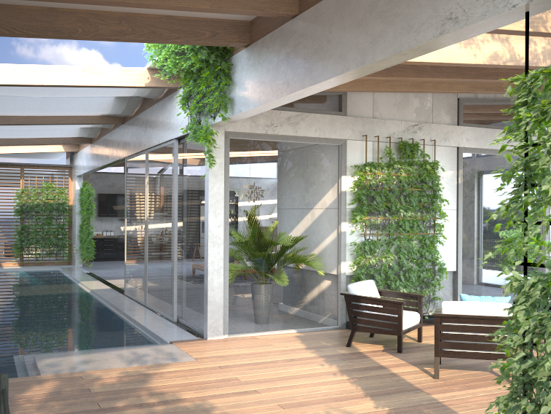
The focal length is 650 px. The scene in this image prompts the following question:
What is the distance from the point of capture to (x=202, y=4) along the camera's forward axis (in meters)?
5.55

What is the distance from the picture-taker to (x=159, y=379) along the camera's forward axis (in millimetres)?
6208

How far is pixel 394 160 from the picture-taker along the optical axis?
9.17m

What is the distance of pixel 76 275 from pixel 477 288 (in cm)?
1096

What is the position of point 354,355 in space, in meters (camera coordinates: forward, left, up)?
(7.28, -0.89, -1.68)

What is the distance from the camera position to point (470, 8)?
3.79 m

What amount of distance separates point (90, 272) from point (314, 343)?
436 inches

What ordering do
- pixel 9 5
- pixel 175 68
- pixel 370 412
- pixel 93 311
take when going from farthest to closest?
pixel 93 311
pixel 175 68
pixel 9 5
pixel 370 412

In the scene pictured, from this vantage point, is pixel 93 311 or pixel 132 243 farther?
pixel 132 243

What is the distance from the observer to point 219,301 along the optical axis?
824cm

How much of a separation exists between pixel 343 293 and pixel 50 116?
25.1ft

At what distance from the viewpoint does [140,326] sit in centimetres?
954

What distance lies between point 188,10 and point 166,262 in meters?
5.23

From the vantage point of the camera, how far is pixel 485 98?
1010cm

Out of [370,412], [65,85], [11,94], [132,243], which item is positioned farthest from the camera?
[132,243]

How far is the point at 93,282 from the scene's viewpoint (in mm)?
15277

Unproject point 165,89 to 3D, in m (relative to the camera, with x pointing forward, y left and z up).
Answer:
(10.11, 1.71, 1.83)

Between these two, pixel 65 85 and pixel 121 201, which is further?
pixel 121 201

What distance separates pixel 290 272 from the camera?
8.72 m

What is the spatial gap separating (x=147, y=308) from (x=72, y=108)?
3827 millimetres

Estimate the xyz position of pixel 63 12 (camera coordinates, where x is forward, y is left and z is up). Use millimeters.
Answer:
(6217, 2010, 1842)

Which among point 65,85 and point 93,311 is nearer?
point 65,85

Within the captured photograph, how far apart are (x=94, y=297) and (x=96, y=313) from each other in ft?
7.22
